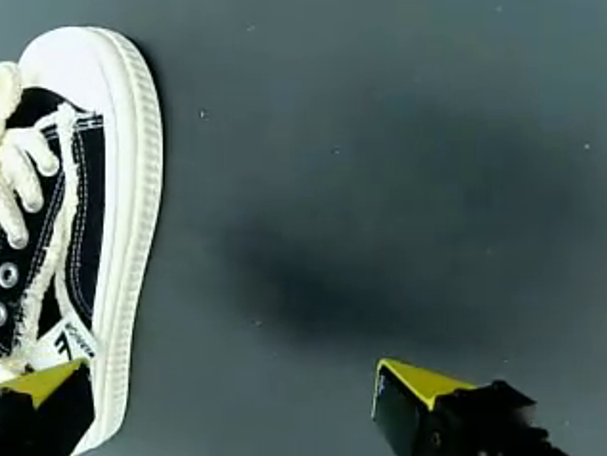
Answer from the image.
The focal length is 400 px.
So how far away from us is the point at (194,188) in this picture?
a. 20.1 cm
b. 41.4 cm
a. 20.1 cm

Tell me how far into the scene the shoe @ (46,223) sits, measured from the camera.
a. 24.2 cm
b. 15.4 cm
b. 15.4 cm

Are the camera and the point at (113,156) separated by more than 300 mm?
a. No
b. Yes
a. No

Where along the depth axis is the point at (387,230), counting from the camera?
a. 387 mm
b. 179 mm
b. 179 mm

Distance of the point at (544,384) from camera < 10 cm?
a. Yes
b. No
b. No

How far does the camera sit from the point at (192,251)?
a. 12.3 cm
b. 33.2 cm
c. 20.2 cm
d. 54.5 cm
c. 20.2 cm

